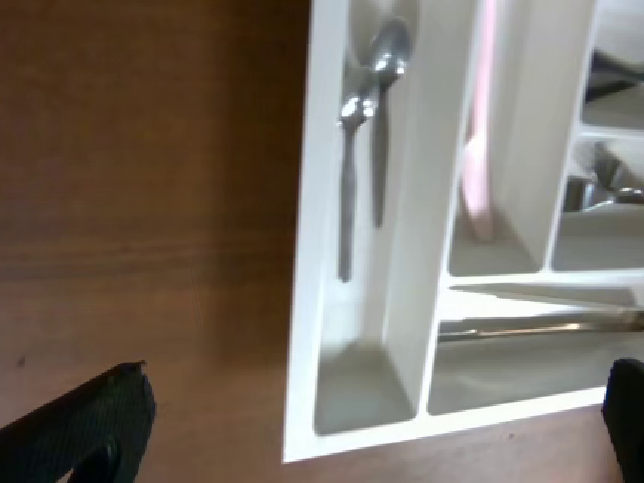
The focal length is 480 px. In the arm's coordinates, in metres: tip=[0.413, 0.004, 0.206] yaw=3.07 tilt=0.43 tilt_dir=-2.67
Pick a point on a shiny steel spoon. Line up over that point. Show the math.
Shiny steel spoon: pixel (388, 51)
Where the gripper would land: (251, 192)
Error right in the image ~ 0.081 m
Error up in the image ~ 0.083 m
Image right, in the arm's axes = (cos(yaw), sin(yaw)) = (cos(3.07), sin(3.07)) = (-0.997, 0.072)
Image up, in the arm's axes = (-sin(yaw), cos(yaw)) = (-0.072, -0.997)
Move = error right * image right + error up * image up = 0.081 * (-0.997, 0.072) + 0.083 * (-0.072, -0.997) = (-0.087, -0.077) m
New position = tip + move = (0.413, 0.004) + (-0.087, -0.077) = (0.326, -0.073) m
Distance to move = sqrt((-0.087)**2 + (-0.077)**2) = 0.116 m
Lined up already (within 0.02 m)? 0.116 >= 0.02, so no
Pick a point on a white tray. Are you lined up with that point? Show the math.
White tray: pixel (385, 387)
Where the gripper would land: (251, 192)
Error right in the image ~ 0.080 m
Error up in the image ~ -0.138 m
Image right, in the arm's axes = (cos(yaw), sin(yaw)) = (cos(3.07), sin(3.07)) = (-0.997, 0.072)
Image up, in the arm's axes = (-sin(yaw), cos(yaw)) = (-0.072, -0.997)
Move = error right * image right + error up * image up = 0.080 * (-0.997, 0.072) + (-0.138) * (-0.072, -0.997) = (-0.070, 0.143) m
New position = tip + move = (0.413, 0.004) + (-0.070, 0.143) = (0.343, 0.147) m
Distance to move = sqrt((-0.070)**2 + 0.143**2) = 0.159 m
Lined up (within 0.02 m)? 0.159 >= 0.02, so no
